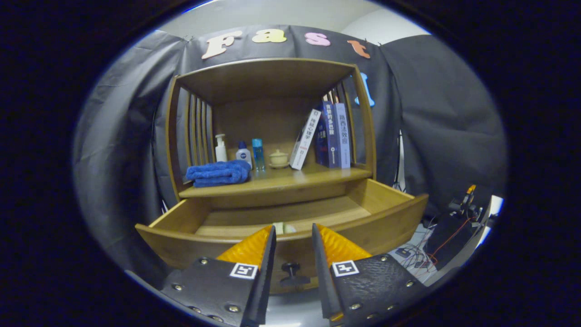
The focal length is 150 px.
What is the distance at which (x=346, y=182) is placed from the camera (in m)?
0.490

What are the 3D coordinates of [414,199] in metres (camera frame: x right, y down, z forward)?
(0.220, 0.063, 0.201)

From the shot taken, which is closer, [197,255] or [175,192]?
[197,255]

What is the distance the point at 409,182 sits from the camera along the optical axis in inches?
37.20

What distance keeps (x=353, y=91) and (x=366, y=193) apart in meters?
0.744

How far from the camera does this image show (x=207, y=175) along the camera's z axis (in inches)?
14.01

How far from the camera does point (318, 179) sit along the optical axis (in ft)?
1.210

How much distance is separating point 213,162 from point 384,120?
1027mm

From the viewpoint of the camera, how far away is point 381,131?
811 millimetres

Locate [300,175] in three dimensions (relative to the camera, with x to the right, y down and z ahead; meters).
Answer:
(0.019, 0.019, 0.444)

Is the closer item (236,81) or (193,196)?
(193,196)

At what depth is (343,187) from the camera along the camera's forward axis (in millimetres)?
501

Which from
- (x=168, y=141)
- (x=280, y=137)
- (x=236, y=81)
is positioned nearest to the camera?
(x=168, y=141)

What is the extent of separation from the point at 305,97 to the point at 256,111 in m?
0.252

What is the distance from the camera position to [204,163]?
50.8cm

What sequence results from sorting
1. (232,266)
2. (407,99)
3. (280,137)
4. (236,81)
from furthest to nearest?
(407,99)
(280,137)
(236,81)
(232,266)

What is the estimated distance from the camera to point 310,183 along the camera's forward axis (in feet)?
1.140

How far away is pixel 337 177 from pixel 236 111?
0.565 meters

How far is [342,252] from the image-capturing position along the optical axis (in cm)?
8.3

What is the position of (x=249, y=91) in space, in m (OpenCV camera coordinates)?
(-0.181, -0.361, 0.508)

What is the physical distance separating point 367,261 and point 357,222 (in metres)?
0.122

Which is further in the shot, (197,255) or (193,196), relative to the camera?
(193,196)

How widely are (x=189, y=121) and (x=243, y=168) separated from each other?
10.62 inches
